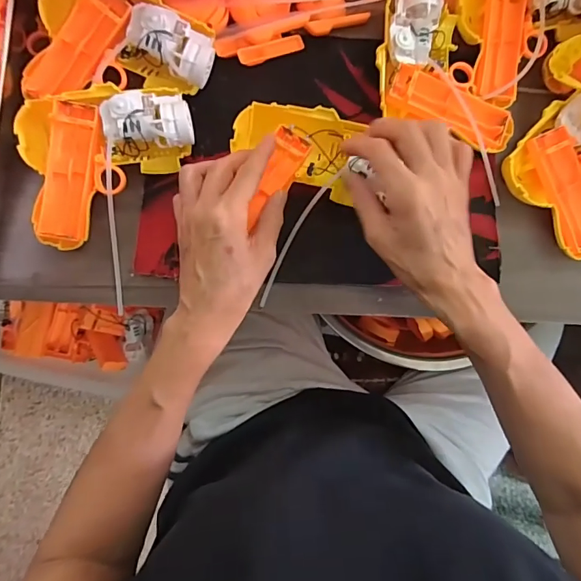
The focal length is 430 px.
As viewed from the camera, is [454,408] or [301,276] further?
[454,408]

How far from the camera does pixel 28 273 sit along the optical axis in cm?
37.8

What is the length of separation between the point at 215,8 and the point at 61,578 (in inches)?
16.91

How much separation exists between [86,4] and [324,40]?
0.20 meters

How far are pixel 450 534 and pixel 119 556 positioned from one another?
0.730 ft

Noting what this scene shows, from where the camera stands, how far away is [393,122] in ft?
0.98

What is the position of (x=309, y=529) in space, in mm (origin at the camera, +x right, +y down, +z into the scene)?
(11, 128, 241)

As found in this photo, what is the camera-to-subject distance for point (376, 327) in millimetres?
601

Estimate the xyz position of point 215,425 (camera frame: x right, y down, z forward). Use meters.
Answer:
(-0.078, 0.143, 0.474)

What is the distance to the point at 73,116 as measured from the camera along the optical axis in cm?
34.5

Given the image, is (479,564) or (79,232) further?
(79,232)

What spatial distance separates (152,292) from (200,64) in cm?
19.9

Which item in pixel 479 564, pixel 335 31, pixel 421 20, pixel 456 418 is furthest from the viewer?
pixel 456 418

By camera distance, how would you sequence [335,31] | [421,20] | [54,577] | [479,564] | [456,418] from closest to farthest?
[479,564] < [54,577] < [421,20] < [335,31] < [456,418]

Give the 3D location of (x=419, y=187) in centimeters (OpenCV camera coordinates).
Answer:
(8.6, -6.9, 27.6)

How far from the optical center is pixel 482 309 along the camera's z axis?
296 millimetres

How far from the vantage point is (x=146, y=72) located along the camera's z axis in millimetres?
365

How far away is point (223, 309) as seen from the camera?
0.31 metres

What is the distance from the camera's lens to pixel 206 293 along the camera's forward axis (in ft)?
1.01

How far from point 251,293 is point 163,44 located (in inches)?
8.49

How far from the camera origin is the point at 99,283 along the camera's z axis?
37.8 cm

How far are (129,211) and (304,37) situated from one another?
227 millimetres

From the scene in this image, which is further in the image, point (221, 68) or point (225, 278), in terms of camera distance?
point (221, 68)
